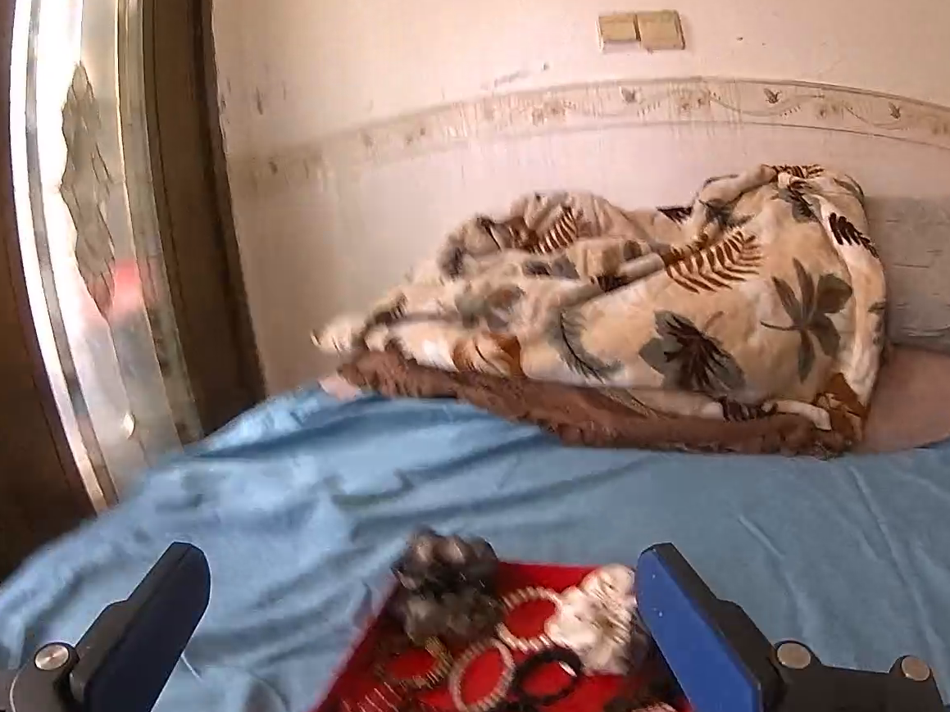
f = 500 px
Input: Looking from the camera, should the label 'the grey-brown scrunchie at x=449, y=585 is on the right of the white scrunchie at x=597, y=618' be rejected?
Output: yes
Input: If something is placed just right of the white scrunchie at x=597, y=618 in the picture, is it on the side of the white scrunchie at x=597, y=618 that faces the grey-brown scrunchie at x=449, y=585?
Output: no
